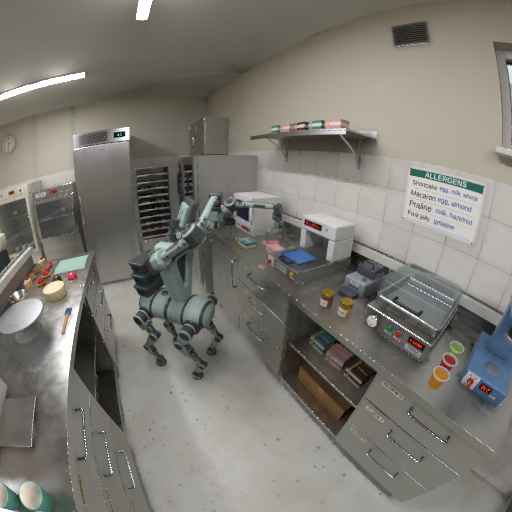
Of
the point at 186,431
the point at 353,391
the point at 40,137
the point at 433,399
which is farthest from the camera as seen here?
the point at 40,137

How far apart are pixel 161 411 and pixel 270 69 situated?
302.7 cm

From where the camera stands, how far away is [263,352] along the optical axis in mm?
1597

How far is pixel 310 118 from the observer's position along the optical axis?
5.021ft

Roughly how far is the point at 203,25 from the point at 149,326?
2218 mm

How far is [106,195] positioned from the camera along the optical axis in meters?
2.357

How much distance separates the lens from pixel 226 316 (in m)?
2.322

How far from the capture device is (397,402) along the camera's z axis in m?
0.641

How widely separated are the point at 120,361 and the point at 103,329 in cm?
45.4

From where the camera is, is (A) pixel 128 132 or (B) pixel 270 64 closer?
(B) pixel 270 64

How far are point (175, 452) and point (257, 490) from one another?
541mm

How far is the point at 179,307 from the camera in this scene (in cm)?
142.5

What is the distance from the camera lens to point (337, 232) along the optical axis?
49.36 inches

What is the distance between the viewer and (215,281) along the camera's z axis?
7.460 feet

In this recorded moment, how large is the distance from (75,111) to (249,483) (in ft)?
14.738

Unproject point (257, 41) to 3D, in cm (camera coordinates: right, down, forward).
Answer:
(1.3, -179.0, 136.0)

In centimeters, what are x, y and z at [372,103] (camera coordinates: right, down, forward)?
(69.5, -91.0, 106.0)

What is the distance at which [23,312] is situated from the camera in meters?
0.662

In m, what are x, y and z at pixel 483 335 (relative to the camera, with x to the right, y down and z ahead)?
(1.012, 0.354, 0.637)

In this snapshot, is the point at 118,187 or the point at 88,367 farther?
the point at 118,187

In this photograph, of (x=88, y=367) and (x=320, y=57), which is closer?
(x=88, y=367)

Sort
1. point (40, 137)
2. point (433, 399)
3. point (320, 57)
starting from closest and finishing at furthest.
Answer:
point (433, 399), point (320, 57), point (40, 137)

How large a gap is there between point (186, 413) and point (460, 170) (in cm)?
213.4
